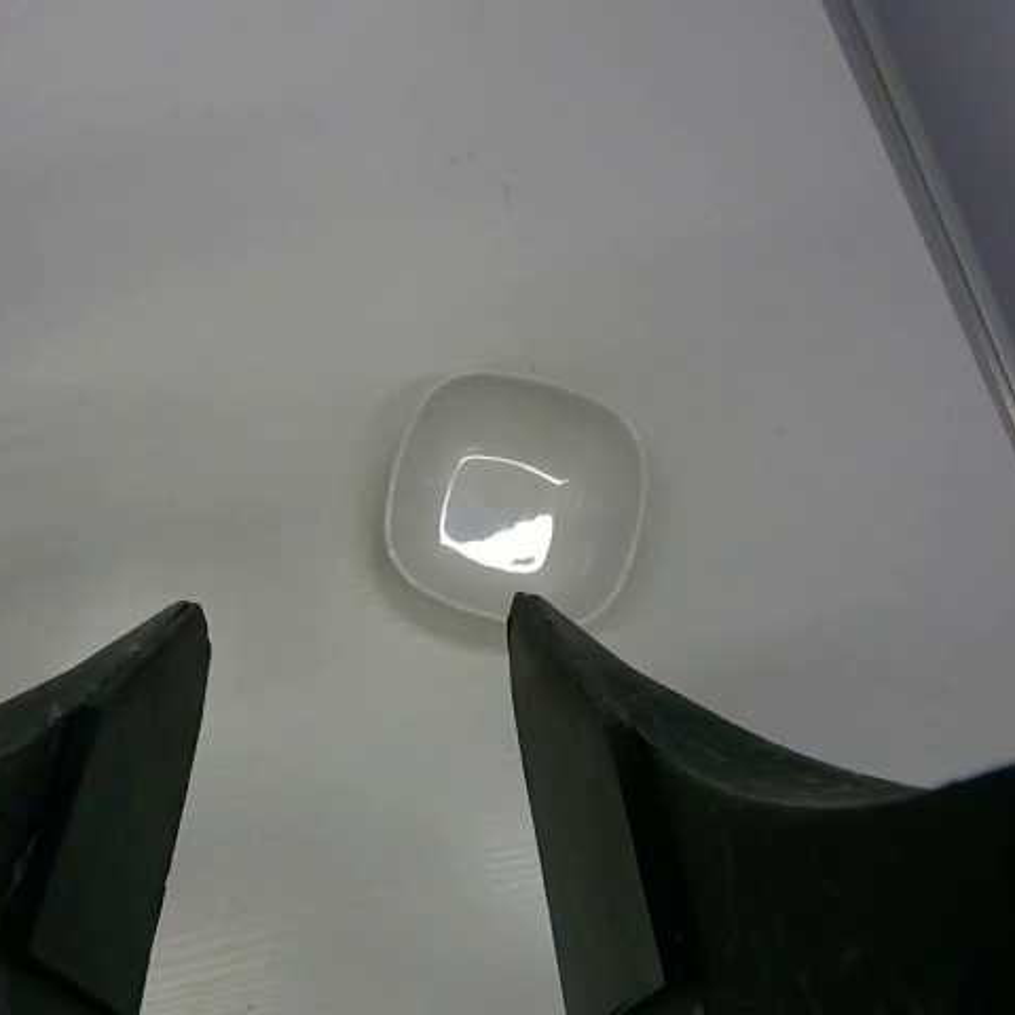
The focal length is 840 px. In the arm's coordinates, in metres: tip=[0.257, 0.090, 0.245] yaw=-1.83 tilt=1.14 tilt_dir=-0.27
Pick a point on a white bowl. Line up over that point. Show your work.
White bowl: at (517, 495)
Spot straight below the gripper: (370, 695)
Gap right in the picture ≈ 0.069 m
Gap up in the picture ≈ 0.089 m
Picture right, in the arm's axes = (cos(yaw), sin(yaw)) = (cos(-1.83), sin(-1.83)) = (-0.256, -0.967)
Picture up, in the arm's axes = (-sin(yaw), cos(yaw)) = (0.967, -0.256)
Move = gap right × picture right + gap up × picture up = 0.069 × (-0.256, -0.967) + 0.089 × (0.967, -0.256) = (0.068, -0.090) m
Goal = tip + move = (0.257, 0.090) + (0.068, -0.090) = (0.325, 0.000) m
Length of the move = √(0.068² + (-0.090)²) = 0.113 m
Lined up already (within 0.02 m)? 0.113 ≥ 0.02, so no
